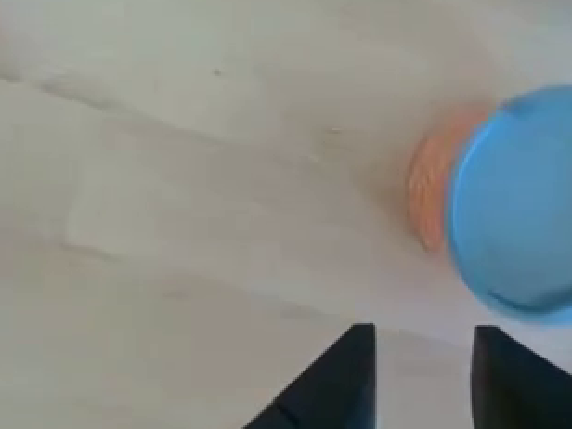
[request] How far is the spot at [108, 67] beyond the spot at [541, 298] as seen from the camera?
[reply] 5.5 cm
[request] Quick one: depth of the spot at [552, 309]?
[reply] 14.9 cm
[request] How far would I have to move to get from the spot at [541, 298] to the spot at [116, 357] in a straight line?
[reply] 14.5 cm
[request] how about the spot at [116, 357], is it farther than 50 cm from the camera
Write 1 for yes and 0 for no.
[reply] 0
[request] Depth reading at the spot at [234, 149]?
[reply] 20.6 cm
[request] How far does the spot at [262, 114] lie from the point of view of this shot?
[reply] 20.4 cm
